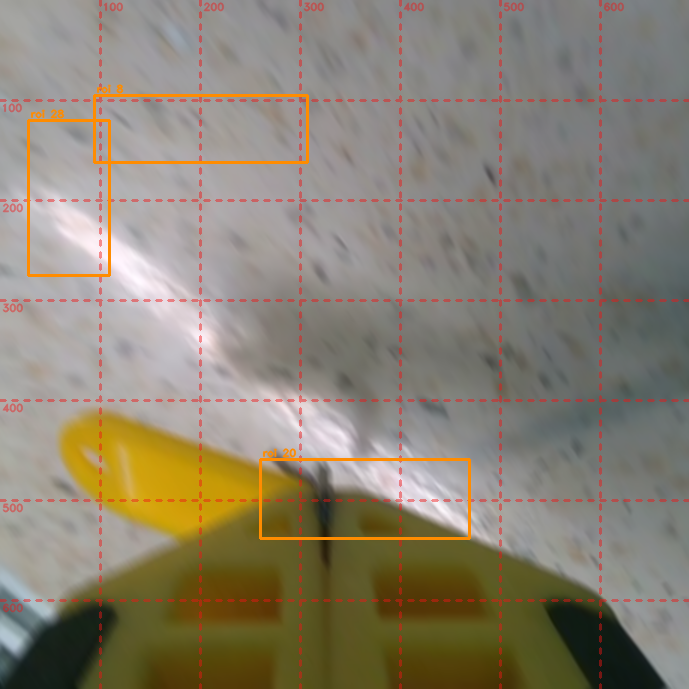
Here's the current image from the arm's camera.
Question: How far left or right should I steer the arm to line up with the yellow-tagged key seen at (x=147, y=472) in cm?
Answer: left: 3.5 centimeters

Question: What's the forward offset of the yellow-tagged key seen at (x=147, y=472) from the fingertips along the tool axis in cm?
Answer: 3.5 centimeters

